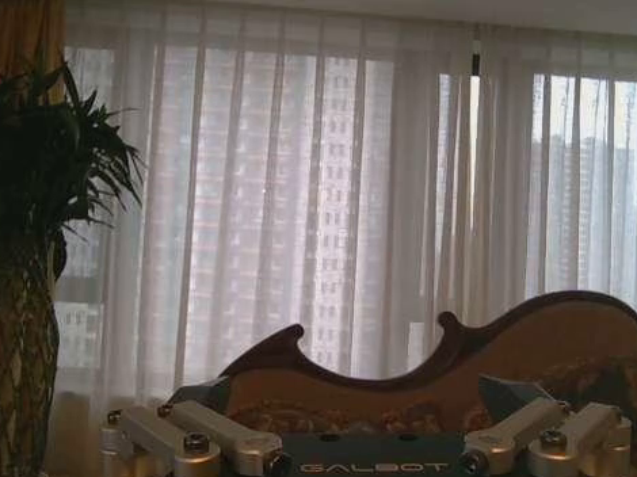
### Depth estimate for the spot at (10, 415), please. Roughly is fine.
176 centimetres

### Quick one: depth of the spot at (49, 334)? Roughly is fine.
181 centimetres

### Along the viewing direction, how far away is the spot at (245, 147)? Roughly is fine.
259 centimetres

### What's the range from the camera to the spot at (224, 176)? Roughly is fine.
257 centimetres

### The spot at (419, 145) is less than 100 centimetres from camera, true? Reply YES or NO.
NO

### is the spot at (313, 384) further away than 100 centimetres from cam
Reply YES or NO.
YES

